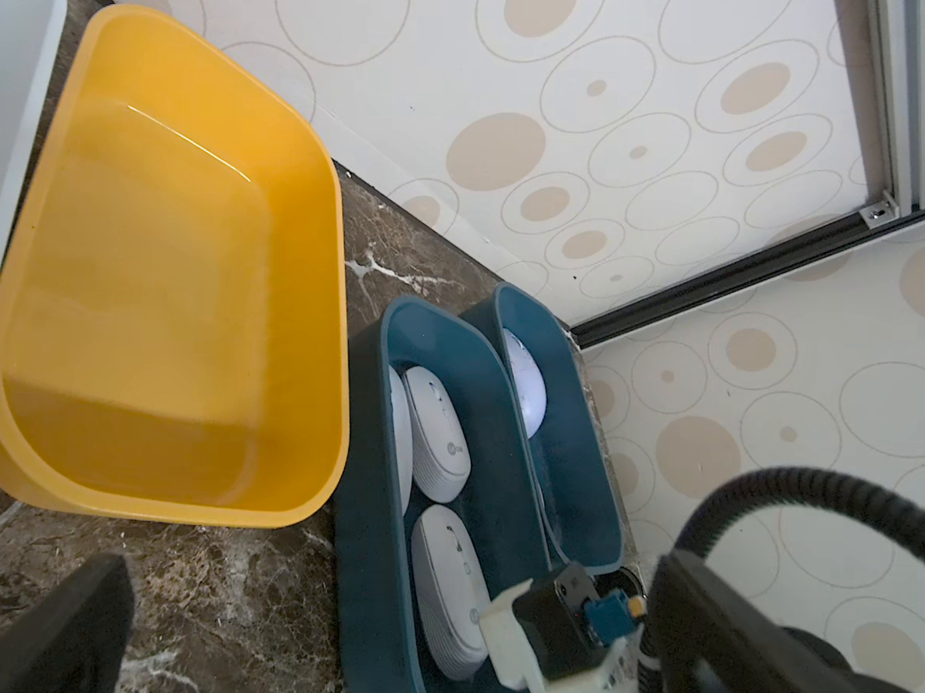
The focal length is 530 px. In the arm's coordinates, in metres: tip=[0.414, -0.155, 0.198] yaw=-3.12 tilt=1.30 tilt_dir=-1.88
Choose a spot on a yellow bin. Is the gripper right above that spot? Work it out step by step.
Yellow bin: at (160, 384)
Where the gripper would land: (1, 660)
Gap right in the image ≈ 0.025 m
Gap up in the image ≈ 0.112 m
Image right, in the arm's axes = (cos(yaw), sin(yaw)) = (cos(-3.12), sin(-3.12)) = (-1.000, -0.022)
Image up, in the arm's axes = (-sin(yaw), cos(yaw)) = (0.022, -1.000)
Move = gap right * image right + gap up * image up = 0.025 * (-1.000, -0.022) + 0.112 * (0.022, -1.000) = (-0.023, -0.113) m
Target = tip + move = (0.414, -0.155) + (-0.023, -0.113) = (0.391, -0.268) m
Length of the move = sqrt((-0.023)^2 + (-0.113)^2) = 0.115 m
Lined up (within 0.02 m)? 0.115 >= 0.02, so no
